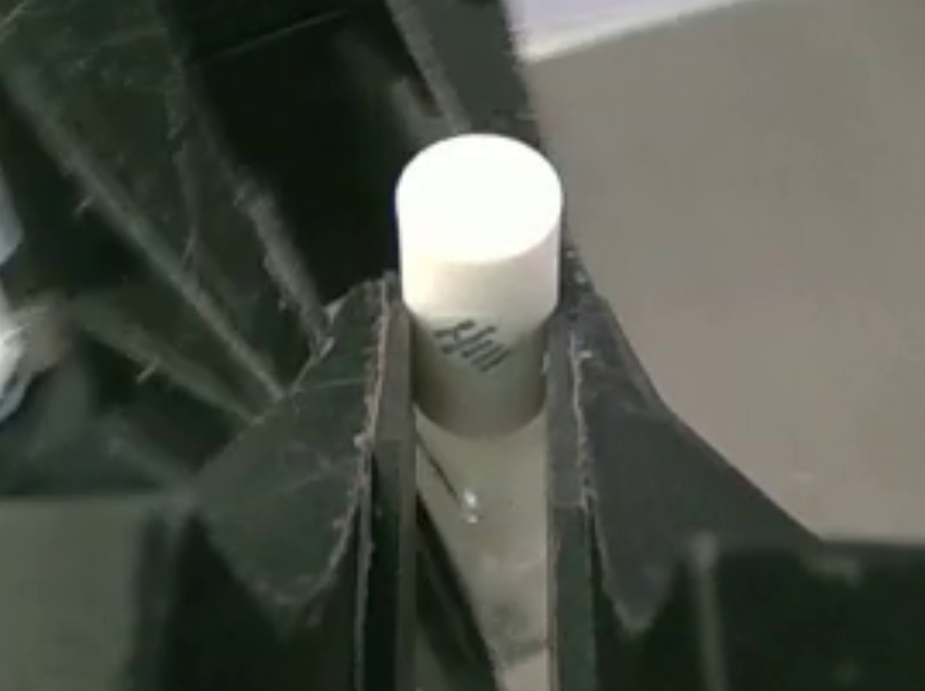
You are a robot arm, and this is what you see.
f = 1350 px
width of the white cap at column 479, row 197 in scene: 0.6 in
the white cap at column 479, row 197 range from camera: 5.1 in
